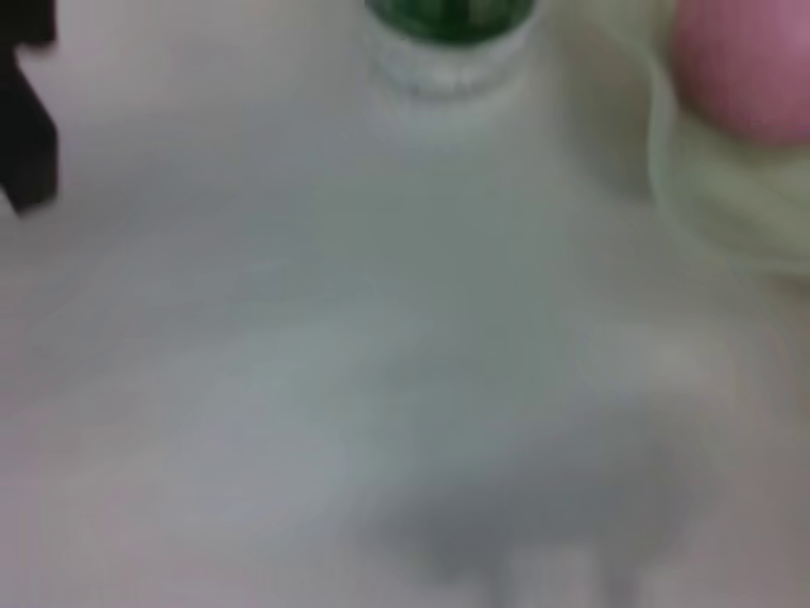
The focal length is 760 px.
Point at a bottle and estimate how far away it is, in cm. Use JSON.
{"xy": [446, 38], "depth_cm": 21.9}
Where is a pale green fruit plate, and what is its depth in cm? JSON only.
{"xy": [714, 203], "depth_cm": 24.9}
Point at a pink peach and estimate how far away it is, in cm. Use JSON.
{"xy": [746, 63], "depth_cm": 21.7}
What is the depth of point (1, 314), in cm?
22.8
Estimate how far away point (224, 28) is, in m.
0.26
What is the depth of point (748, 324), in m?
0.24
